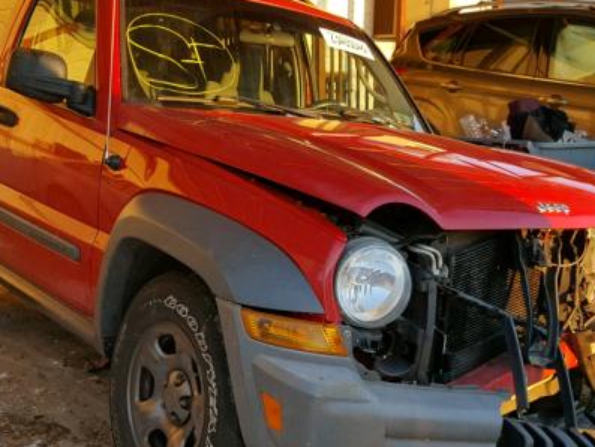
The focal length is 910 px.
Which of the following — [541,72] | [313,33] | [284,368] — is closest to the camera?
[284,368]

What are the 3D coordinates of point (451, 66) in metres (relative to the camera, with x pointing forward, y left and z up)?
(8.12, -1.37, 1.39)

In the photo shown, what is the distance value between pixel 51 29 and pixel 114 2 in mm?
530

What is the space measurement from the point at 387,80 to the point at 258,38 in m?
0.79

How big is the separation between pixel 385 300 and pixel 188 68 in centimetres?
157

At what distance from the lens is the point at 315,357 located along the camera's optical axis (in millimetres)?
2549

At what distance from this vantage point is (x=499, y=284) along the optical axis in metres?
3.06

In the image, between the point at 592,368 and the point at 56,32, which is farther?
the point at 56,32

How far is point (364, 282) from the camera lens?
2.62 meters

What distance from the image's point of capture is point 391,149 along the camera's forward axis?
10.5 ft

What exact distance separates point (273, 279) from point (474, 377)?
796 mm

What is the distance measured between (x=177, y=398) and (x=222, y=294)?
500 millimetres

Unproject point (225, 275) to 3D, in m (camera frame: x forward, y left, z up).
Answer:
(2.66, 0.21, -0.15)

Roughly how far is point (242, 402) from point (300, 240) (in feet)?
1.63

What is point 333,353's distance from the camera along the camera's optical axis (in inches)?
101

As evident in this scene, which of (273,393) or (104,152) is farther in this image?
(104,152)

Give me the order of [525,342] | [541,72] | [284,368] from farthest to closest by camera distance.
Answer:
[541,72], [525,342], [284,368]

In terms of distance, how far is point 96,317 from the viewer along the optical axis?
3368mm

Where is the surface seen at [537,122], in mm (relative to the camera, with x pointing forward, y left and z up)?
(5983, -1571, 662)

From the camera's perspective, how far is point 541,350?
3.03 meters

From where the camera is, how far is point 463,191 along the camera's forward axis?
2.74 m

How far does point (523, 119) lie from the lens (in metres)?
6.03
